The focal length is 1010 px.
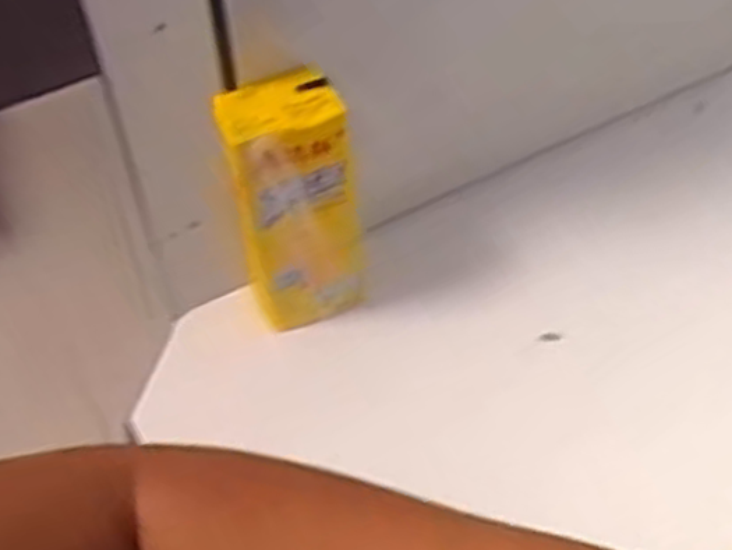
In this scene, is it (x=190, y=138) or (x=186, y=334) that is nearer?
(x=186, y=334)

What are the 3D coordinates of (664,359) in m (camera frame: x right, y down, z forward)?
(0.177, 0.050, 0.596)

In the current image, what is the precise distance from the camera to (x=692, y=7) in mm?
564

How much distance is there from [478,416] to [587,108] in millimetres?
198

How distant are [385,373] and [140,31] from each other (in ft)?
1.62

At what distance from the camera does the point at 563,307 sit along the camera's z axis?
577 millimetres

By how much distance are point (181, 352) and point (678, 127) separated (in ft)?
1.10

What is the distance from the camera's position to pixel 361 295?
1.782 ft

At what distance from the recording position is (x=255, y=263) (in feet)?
1.68

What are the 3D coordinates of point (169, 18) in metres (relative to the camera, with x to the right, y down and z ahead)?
(-0.171, -0.223, 0.896)

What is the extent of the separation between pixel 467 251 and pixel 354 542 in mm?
247

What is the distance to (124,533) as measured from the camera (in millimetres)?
367

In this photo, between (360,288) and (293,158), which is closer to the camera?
(293,158)

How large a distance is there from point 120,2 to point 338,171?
50.4cm

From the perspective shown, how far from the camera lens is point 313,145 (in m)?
0.46

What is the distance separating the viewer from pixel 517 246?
570 mm

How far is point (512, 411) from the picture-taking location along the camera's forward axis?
0.59 metres

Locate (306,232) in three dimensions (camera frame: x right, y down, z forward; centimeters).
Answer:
(-2.9, -2.1, 49.9)

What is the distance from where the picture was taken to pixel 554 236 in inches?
23.30

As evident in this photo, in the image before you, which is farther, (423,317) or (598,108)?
(598,108)

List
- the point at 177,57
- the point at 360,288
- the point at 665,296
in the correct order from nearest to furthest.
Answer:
the point at 360,288
the point at 665,296
the point at 177,57

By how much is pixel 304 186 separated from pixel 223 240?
2.101 ft

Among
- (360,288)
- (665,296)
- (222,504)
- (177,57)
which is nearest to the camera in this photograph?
(222,504)
